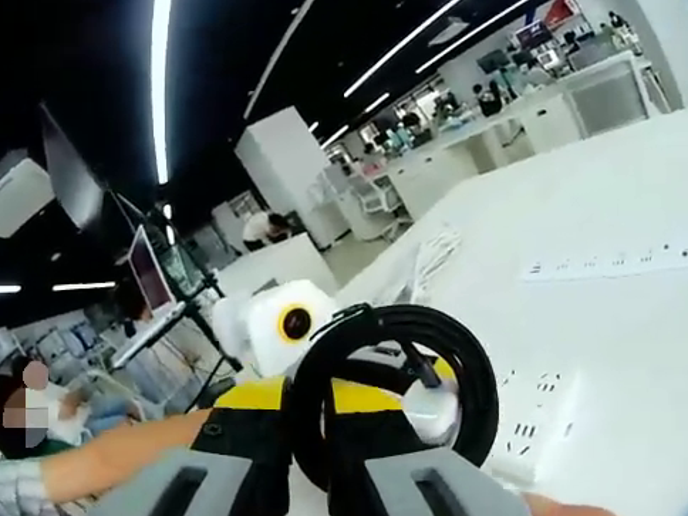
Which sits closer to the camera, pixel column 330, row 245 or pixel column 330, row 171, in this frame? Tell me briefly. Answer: Pixel column 330, row 171, I think.
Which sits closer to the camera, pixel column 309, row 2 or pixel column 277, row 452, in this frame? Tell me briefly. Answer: Pixel column 277, row 452, I think.
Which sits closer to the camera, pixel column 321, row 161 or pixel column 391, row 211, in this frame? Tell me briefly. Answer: Pixel column 391, row 211, I think.
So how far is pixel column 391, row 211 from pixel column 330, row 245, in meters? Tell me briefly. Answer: Roughly 1.70 metres.
